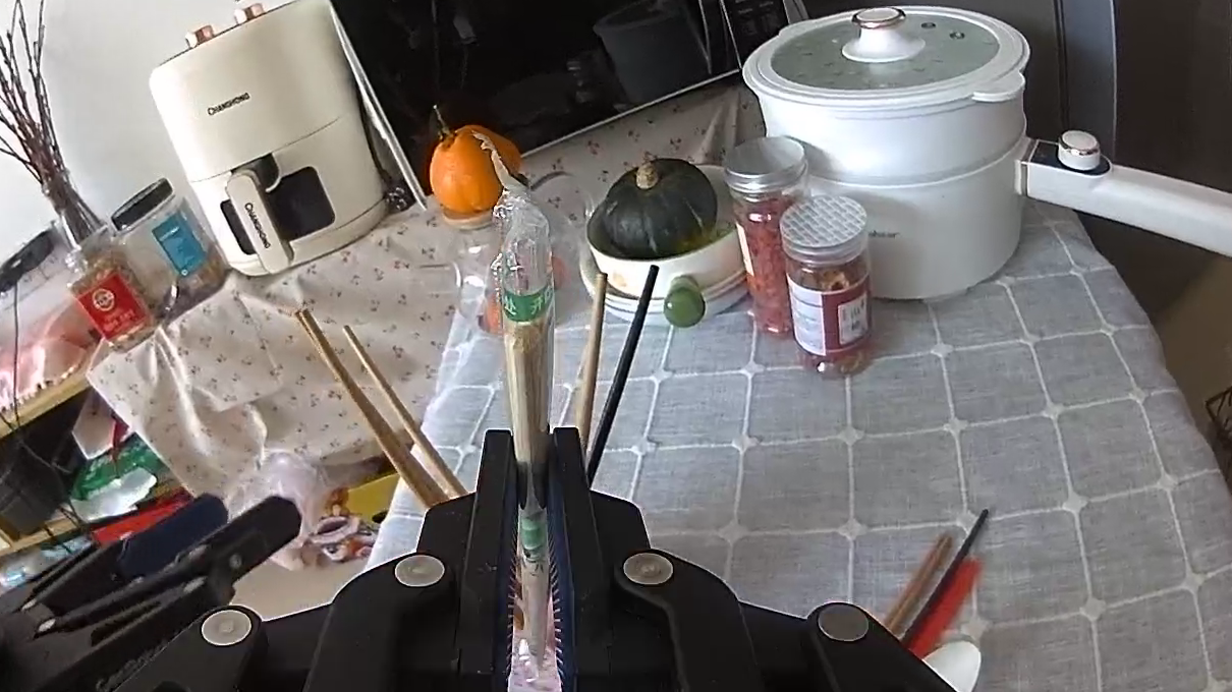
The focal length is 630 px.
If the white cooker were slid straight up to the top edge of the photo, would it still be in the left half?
no
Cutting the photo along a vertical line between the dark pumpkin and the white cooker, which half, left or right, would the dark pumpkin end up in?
left
